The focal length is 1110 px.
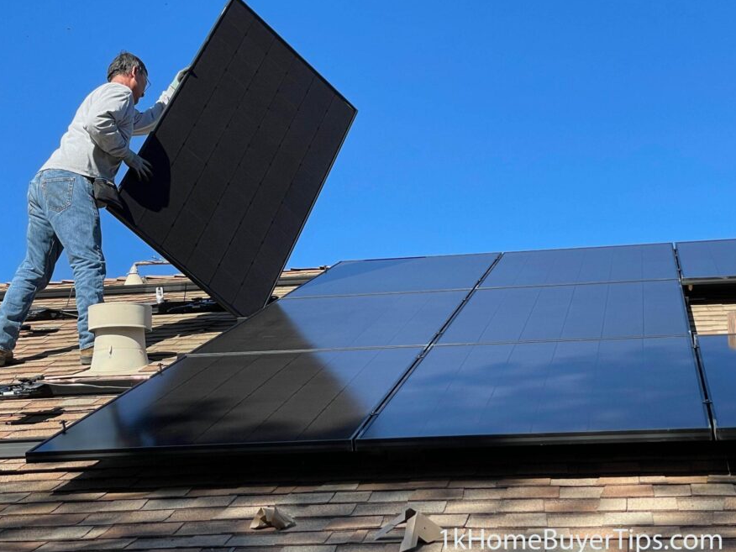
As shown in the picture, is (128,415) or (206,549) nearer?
(206,549)

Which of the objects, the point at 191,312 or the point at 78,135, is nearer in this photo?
the point at 78,135

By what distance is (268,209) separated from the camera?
863 cm

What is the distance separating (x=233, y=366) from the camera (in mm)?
6116

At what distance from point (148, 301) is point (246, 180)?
3136 millimetres

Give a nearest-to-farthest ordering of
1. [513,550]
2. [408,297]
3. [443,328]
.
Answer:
[513,550]
[443,328]
[408,297]

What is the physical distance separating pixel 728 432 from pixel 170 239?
444 centimetres

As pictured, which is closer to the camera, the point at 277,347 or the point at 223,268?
the point at 277,347

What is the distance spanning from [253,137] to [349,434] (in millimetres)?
4498

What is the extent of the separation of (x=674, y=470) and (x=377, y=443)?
1213 mm

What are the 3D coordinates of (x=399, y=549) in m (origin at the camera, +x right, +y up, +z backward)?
(0.11, -0.98, -4.01)

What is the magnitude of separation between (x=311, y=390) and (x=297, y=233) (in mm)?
3452

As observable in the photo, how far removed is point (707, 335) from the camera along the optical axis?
5.91 meters

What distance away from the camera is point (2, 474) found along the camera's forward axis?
5.48 m

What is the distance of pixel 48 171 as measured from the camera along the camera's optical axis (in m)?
7.96

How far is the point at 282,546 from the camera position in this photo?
4.20 metres

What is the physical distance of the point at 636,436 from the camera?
4.33 metres

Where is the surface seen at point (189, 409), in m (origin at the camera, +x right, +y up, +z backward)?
(-0.86, -0.64, -5.33)

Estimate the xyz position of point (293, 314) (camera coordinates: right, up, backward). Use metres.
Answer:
(-0.51, -0.26, -7.62)

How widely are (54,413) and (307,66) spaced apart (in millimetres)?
4258

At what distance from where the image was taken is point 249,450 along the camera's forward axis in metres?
4.71

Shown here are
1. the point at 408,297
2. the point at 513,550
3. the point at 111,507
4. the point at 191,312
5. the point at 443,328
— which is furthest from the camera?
the point at 191,312

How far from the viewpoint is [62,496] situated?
5052 millimetres
